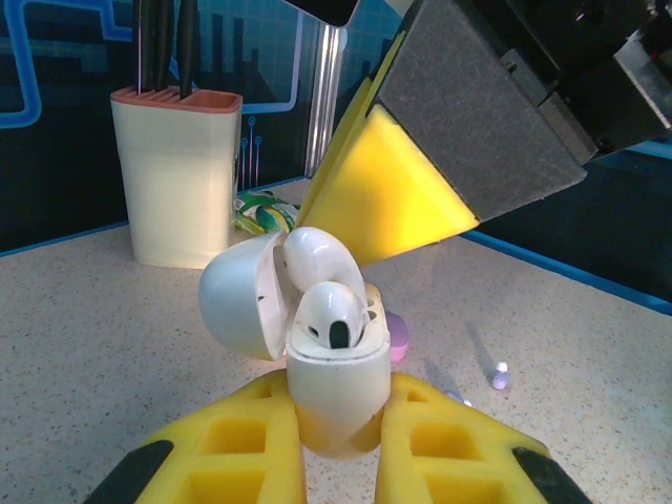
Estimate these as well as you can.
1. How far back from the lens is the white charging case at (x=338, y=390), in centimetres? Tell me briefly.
The white charging case at (x=338, y=390) has a depth from the camera of 6.9cm.
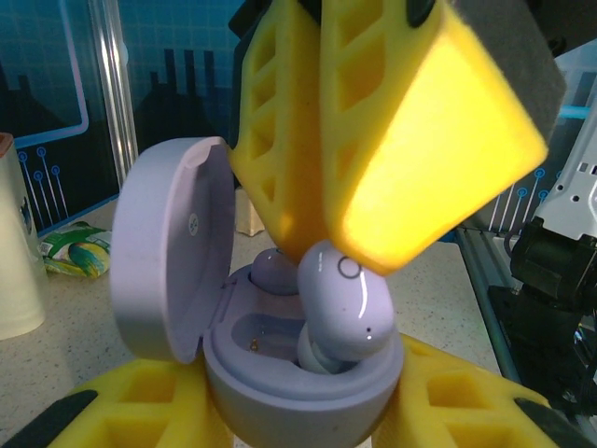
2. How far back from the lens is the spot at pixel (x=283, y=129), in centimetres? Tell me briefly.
The spot at pixel (x=283, y=129) has a depth from the camera of 7.4cm.
